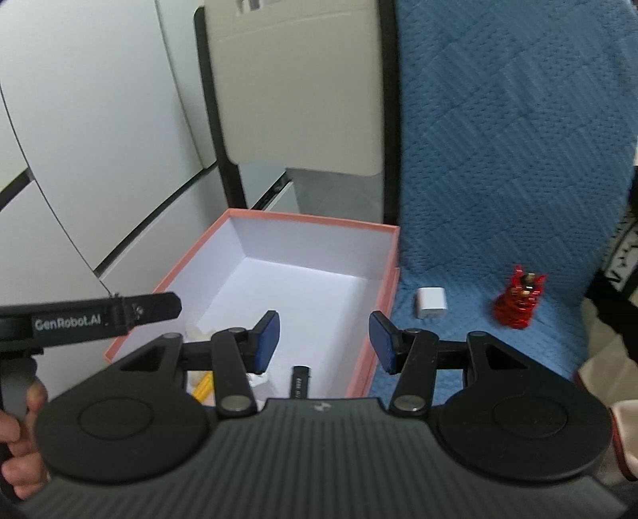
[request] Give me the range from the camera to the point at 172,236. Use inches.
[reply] Roughly 24.1 in.
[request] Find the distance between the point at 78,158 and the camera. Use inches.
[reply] 14.3 in, roughly.
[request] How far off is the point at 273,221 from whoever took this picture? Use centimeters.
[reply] I'd say 49.6 cm.
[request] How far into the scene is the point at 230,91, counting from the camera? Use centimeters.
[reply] That's 43.7 cm.
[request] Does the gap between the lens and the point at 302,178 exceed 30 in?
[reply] Yes.
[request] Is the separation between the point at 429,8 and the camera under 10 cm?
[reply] No.
